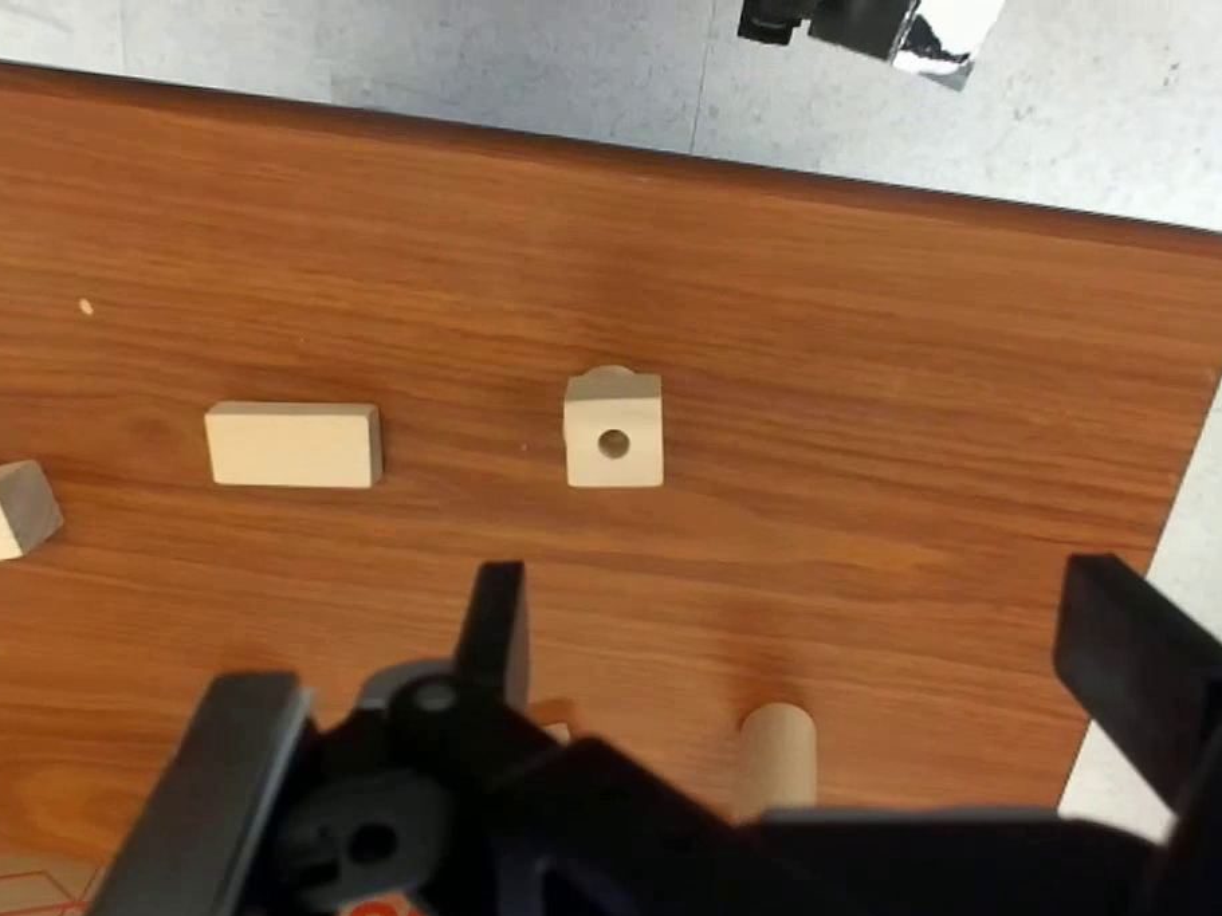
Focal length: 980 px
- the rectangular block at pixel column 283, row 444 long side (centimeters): 6.4
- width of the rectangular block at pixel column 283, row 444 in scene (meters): 0.031
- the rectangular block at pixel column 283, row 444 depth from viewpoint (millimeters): 358
